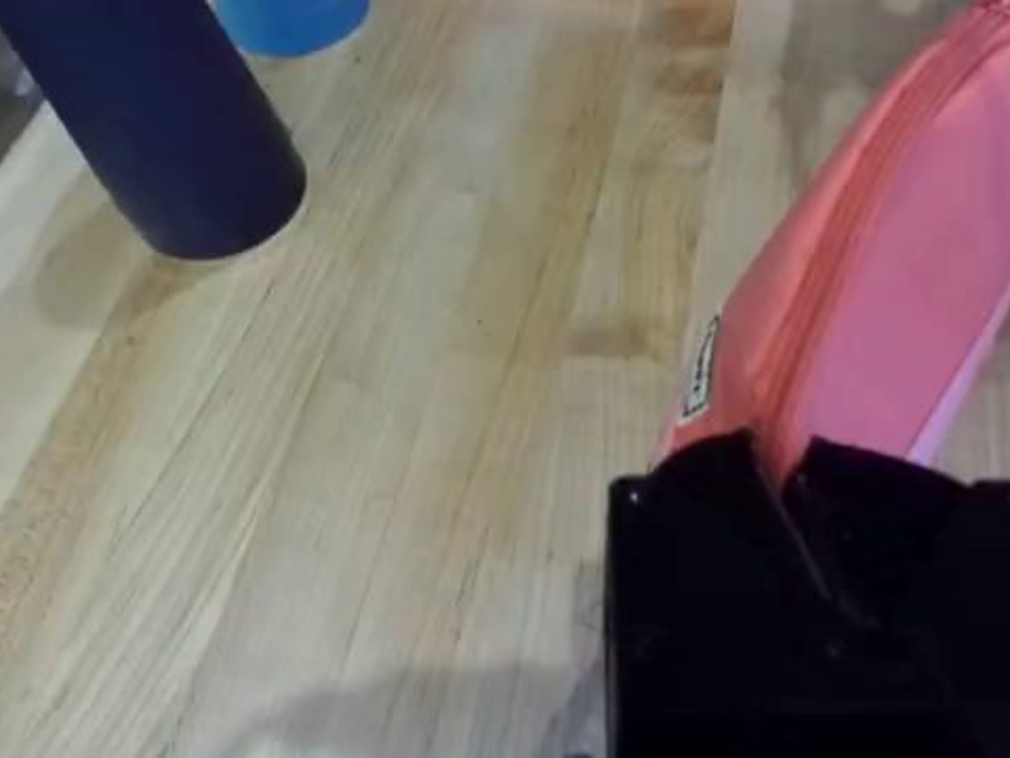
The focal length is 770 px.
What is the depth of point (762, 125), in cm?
35.4
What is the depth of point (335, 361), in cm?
29.9
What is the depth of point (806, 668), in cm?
10.5
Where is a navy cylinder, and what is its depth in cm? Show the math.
Location: (148, 85)
Opposite edges: (82, 149), (234, 51)
Size in the image = √((234 − 82)² + (149 − 51)²) = 181 px
True size ≈ 6.5 cm
Distance = focal length × true size ÷ size in the image = 770 × 6.5 ÷ 181 = 27.7 cm
